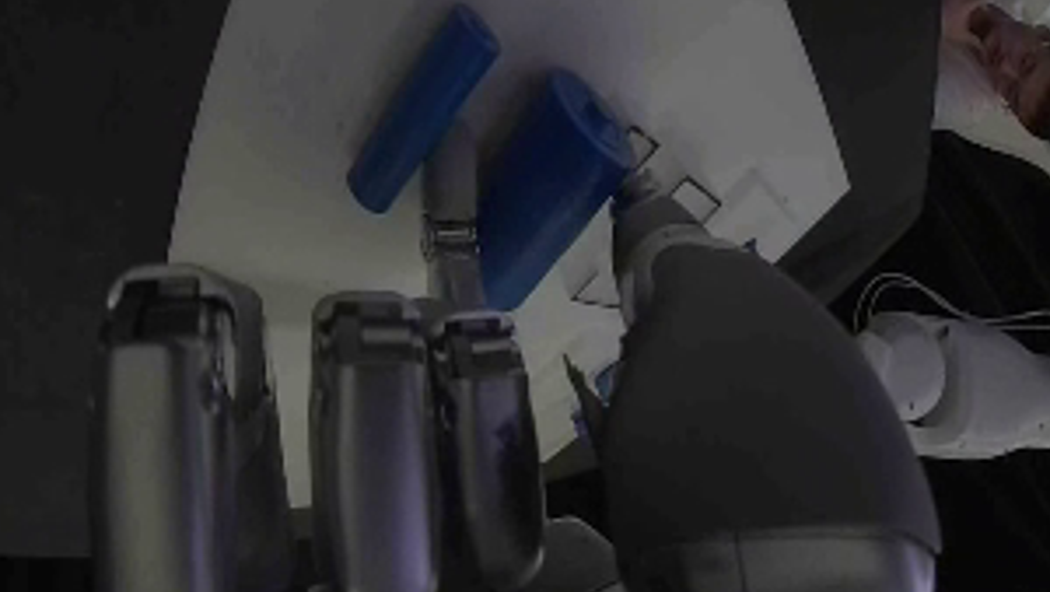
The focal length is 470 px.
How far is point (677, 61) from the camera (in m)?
0.158
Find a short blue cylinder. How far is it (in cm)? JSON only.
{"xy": [463, 43], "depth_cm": 10.5}
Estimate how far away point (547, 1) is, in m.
0.121
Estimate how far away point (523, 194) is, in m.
0.120
